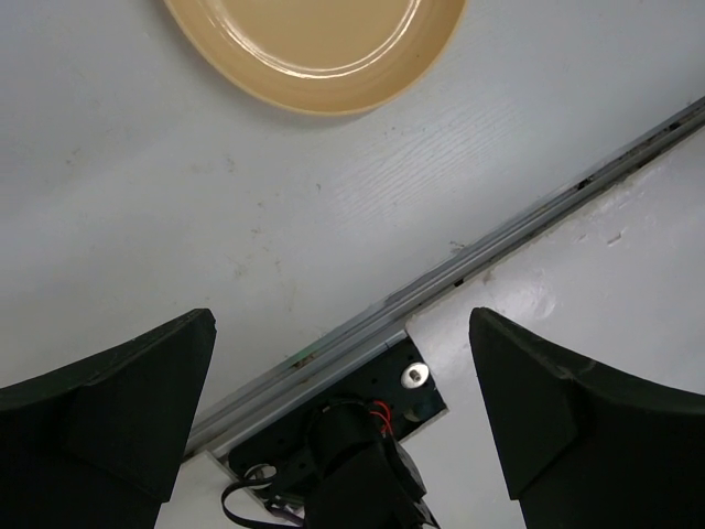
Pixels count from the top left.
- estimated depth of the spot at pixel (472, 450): 49 cm.
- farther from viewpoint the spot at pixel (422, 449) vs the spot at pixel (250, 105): The spot at pixel (422, 449).
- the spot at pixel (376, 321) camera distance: 38 cm.
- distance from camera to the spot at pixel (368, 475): 29 cm.
